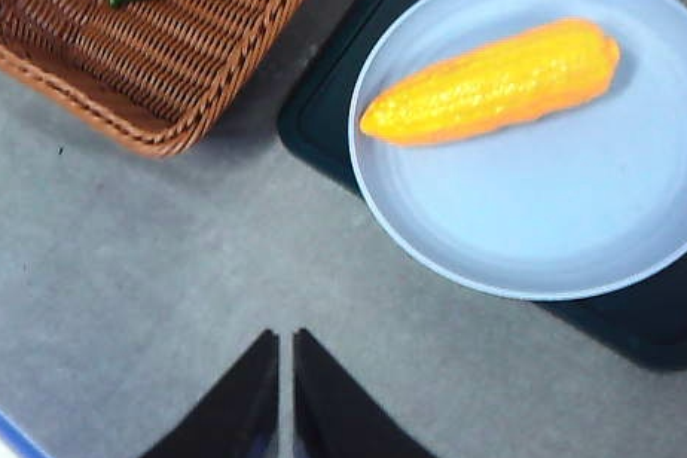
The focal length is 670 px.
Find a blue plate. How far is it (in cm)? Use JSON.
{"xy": [567, 211], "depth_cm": 36.2}
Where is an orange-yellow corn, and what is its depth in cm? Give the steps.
Position in the image: (491, 82)
Edges: (360, 129), (619, 46)
Span in pixels = sqrt((619 - 360)^2 + (129 - 46)^2) = 272 px
Real span ≈ 14.0 cm
Distance from the camera = focal length * real span / span in pixels = 670 * 14.0 / 272 = 34.5 cm
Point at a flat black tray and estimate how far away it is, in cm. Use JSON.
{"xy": [643, 323], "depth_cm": 33.9}
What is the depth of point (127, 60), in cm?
46.4
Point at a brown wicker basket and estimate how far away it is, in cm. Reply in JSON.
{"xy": [167, 40], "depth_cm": 46.4}
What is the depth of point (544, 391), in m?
0.341
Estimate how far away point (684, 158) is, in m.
0.354
